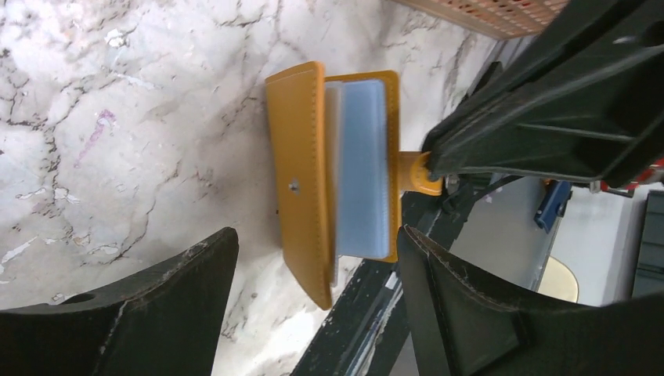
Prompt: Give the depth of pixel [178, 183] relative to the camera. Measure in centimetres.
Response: 16.6 centimeters

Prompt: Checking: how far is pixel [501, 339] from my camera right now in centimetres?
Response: 6.0 centimeters

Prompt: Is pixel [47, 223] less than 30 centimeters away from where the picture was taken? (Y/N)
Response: Y

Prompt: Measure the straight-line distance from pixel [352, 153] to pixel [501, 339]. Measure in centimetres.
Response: 12.3 centimeters

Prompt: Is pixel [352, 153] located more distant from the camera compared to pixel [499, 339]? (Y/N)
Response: Y

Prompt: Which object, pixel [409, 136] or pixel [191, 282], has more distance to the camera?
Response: Pixel [409, 136]

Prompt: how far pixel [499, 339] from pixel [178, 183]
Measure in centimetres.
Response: 15.3 centimeters

